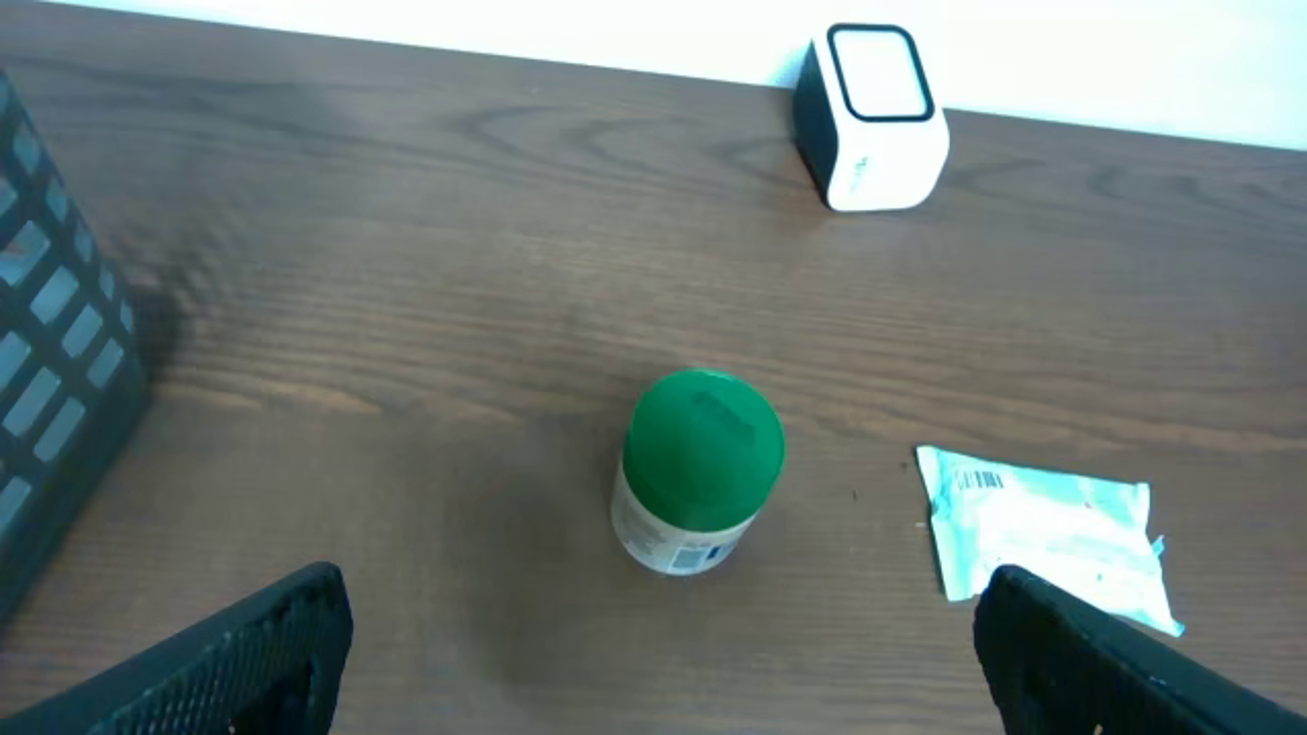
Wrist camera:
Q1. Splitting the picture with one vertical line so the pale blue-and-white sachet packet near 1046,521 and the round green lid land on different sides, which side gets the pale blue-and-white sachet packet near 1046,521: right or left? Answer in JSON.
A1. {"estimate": "right"}

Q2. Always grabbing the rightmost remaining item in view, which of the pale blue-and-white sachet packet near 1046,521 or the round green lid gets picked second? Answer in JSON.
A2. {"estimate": "the round green lid"}

